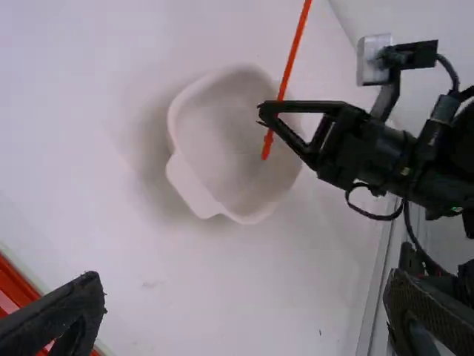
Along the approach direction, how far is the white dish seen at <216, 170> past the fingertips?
22 cm
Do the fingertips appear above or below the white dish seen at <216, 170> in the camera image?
below
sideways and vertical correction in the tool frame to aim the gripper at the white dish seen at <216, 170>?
3 cm left, 5 cm down
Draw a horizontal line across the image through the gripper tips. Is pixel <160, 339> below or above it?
below
